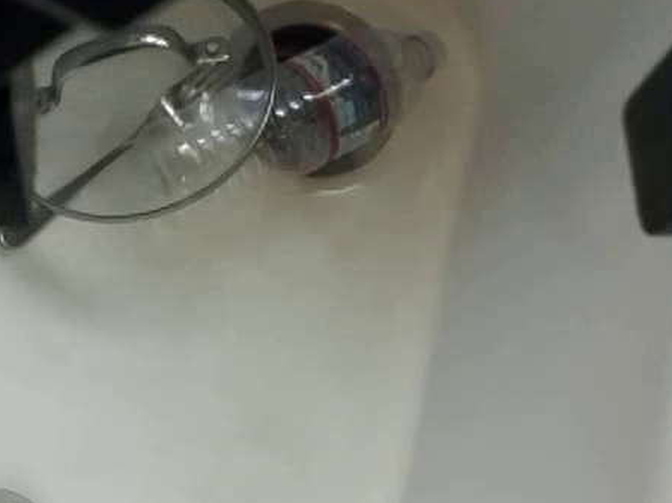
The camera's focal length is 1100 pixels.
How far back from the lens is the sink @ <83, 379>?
33.0 cm
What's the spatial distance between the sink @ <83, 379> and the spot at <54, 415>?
1.4 cm
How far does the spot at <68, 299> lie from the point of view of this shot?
33.4 cm
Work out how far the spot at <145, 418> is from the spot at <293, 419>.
4.7 cm
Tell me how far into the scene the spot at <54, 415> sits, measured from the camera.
32.5 cm
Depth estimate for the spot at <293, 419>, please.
34.6 cm
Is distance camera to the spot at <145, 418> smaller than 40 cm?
yes
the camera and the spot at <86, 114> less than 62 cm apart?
yes
